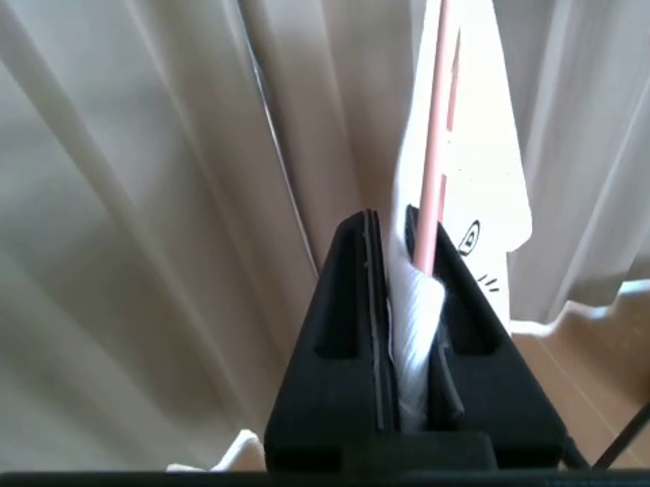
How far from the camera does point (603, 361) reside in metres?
1.149

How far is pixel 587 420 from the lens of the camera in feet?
3.463

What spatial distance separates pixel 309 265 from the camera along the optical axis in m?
0.771

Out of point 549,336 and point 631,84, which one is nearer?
point 631,84

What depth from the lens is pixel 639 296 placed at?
1.249m

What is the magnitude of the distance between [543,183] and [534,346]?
25.65 inches

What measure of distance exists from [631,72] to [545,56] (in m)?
0.158

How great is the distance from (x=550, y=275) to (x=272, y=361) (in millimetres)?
651

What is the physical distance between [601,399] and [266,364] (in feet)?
2.819

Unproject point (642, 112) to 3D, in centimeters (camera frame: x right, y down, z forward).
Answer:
(51.9, -21.4, 68.3)

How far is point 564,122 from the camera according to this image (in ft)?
2.210

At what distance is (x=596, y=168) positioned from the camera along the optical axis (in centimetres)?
75.6

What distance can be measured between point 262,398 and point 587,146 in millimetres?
855

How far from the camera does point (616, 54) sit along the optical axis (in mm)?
601

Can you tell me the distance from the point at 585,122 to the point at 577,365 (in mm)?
765

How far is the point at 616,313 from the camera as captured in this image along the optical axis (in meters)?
1.237

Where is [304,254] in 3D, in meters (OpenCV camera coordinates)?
(-0.035, 0.020, 0.753)

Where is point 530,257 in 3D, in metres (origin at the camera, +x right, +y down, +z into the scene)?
(0.436, 0.030, 0.910)

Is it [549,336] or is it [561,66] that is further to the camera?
[549,336]

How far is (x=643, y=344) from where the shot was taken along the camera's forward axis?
1153 mm
